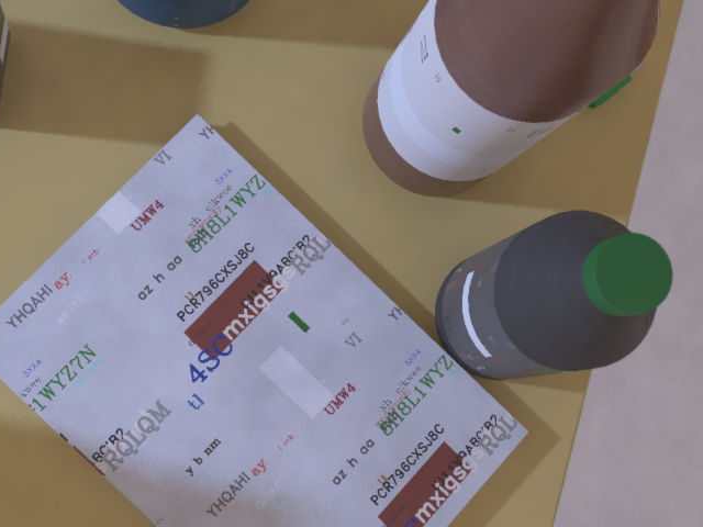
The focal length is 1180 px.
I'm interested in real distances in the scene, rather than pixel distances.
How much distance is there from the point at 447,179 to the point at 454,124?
7.8 centimetres

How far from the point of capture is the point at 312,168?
0.59m

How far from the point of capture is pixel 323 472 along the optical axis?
0.56m

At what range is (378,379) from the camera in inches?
22.54

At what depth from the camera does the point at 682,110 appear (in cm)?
160.7

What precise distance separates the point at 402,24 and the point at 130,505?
276 mm

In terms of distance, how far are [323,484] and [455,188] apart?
157mm

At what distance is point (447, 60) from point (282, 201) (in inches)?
6.09

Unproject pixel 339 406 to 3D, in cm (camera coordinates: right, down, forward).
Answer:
(-0.6, 6.9, 56.7)

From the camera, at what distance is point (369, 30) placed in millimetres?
606

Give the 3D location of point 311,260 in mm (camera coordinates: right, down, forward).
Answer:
(-20, -1, 575)

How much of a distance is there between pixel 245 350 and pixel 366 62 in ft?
0.53

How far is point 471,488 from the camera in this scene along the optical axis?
573 mm

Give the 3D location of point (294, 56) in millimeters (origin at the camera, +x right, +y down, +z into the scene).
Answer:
(-29, -105, 597)

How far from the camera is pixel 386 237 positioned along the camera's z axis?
59.2 centimetres

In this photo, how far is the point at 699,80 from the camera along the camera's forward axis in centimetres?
161.8

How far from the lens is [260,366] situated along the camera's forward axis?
1.848 feet

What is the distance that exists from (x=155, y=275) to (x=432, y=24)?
19.0cm
